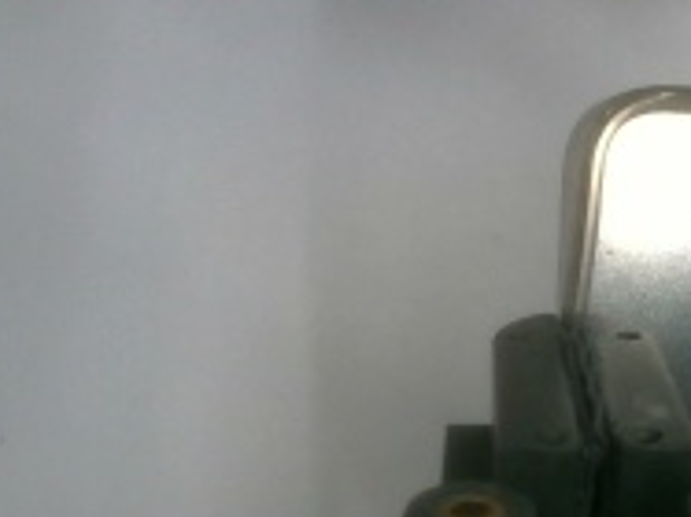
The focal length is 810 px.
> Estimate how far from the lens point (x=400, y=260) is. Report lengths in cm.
20.9
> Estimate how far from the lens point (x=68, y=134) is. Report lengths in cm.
22.6
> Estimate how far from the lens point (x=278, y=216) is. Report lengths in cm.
21.5
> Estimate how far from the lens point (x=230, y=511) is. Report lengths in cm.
17.6
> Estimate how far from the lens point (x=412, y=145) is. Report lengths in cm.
22.8
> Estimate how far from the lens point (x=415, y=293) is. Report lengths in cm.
20.3
